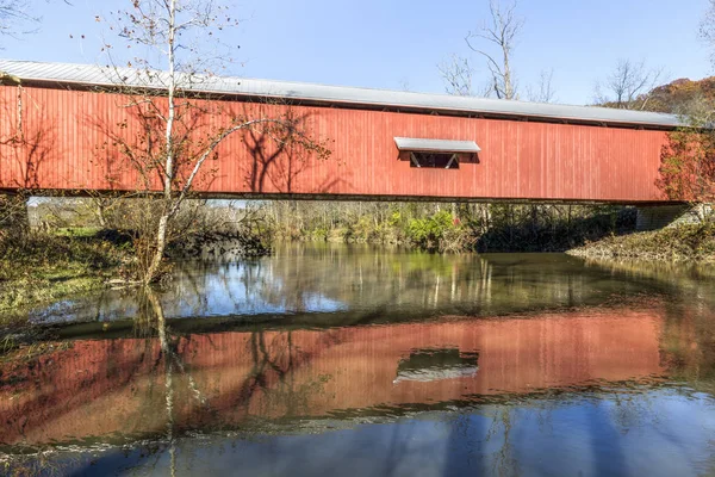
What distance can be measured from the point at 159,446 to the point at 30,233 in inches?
518

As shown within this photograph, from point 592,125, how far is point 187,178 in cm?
1542

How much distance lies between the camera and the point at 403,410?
14.2 feet

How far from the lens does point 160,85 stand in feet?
47.3

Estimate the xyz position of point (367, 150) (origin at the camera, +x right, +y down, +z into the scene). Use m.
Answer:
(0.35, -3.05, 16.12)

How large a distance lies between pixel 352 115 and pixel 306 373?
477 inches

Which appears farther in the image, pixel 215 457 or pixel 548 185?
pixel 548 185

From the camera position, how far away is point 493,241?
27.9 metres

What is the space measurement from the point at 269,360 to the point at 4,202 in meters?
10.3

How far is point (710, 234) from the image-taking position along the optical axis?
62.3 ft

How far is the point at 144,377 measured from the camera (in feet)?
17.2

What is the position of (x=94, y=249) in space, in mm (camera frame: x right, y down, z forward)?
(-8410, 362, 14828)

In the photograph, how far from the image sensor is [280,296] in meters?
11.2

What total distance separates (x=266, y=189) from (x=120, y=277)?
513 cm

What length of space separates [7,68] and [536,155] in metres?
17.9

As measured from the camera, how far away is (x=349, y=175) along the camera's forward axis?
52.6 feet

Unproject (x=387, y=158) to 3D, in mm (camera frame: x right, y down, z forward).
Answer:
(1071, -2835, 16328)

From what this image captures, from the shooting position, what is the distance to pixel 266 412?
4293 mm

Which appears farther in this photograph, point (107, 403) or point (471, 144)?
point (471, 144)

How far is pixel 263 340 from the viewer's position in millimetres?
6980

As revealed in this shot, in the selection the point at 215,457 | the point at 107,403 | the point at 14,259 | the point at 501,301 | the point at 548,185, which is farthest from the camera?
the point at 548,185

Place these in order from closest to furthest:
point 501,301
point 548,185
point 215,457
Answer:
point 215,457, point 501,301, point 548,185
